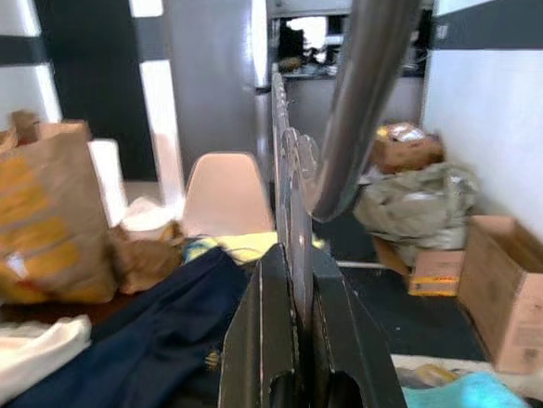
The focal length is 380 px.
From the camera, point (502, 338) is more distant than point (51, 220) by 622 mm.
From point (397, 386) to point (239, 361) it is 28 mm.
From point (51, 250) to point (51, 220) it is 46 mm.
In the real scene, point (80, 238) and point (502, 338) are separated by 1246 mm, point to point.
